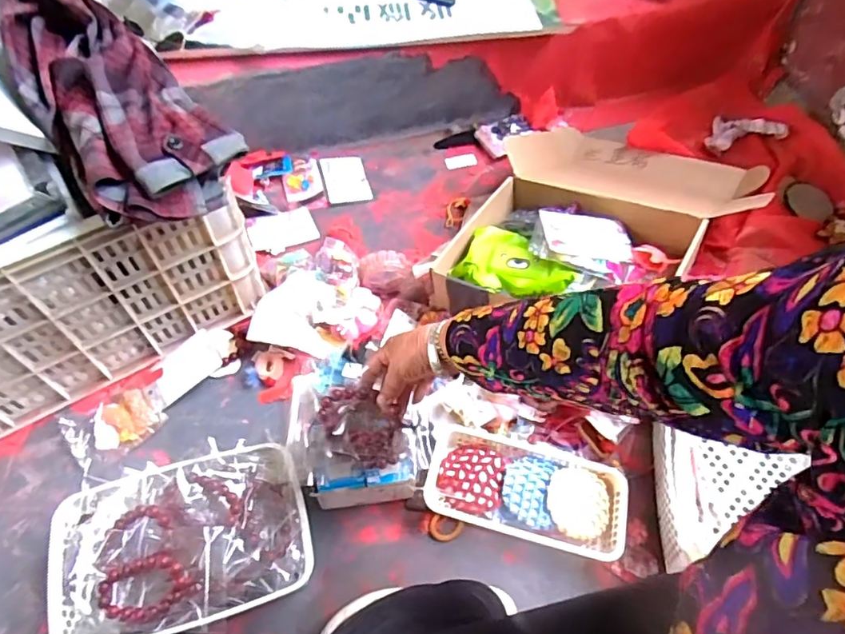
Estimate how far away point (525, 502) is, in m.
0.738
